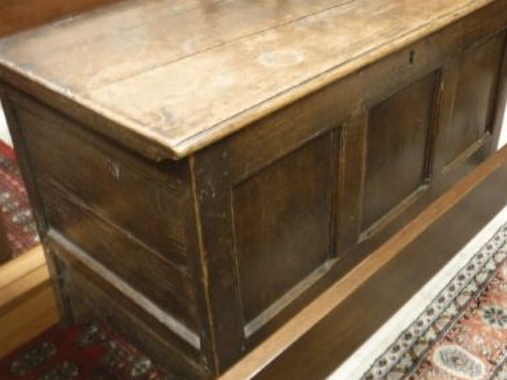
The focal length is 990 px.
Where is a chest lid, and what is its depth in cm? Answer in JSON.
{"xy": [242, 42], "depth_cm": 186.9}
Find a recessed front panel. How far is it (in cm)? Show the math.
Pixel: (283, 224)
Edge pixels: (247, 322), (326, 134)
Apparent span = sqrt((326 - 247)^2 + (322 - 134)^2) = 204 px
Real span: about 38.3 cm
Distance from the camera = focal length * real span / apparent span = 990 * 38.3 / 204 = 185.9 cm
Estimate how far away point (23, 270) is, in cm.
221.8
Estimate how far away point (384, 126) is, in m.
2.011
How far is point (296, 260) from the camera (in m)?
1.936
